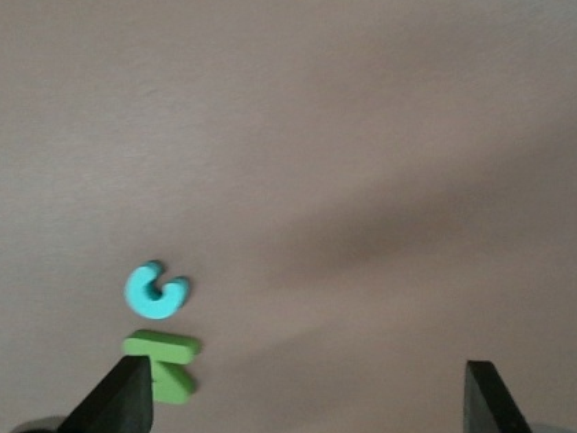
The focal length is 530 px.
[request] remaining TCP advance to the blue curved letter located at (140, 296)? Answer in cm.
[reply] Around 7.5 centimetres to go.
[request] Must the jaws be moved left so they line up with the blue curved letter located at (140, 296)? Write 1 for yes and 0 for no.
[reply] 1
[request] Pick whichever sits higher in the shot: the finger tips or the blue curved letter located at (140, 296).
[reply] The blue curved letter located at (140, 296) is higher in the shot.
